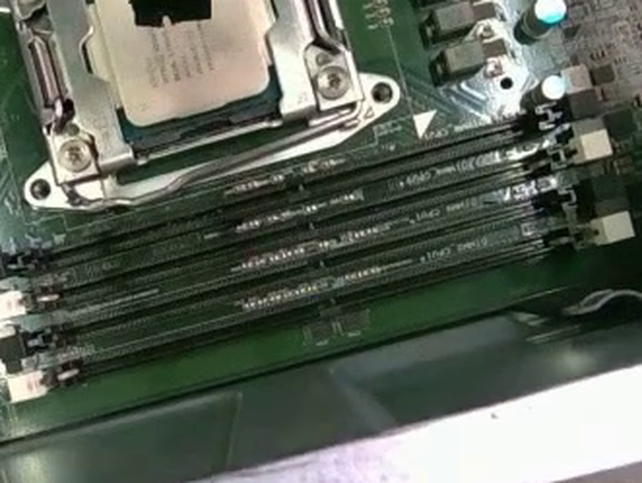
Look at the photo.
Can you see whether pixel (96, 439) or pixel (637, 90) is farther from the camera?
Pixel (637, 90)
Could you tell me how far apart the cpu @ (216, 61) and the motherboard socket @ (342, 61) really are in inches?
1.3 inches
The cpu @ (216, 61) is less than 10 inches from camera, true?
Yes
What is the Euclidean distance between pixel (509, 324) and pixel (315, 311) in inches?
1.9 inches
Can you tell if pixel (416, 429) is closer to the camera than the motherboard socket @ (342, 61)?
Yes
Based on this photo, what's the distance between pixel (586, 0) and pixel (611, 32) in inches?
0.4 inches
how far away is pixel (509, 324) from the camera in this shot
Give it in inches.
7.9 inches
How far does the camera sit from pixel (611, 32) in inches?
8.5 inches
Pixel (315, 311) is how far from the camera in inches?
8.0 inches
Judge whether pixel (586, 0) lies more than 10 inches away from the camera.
No
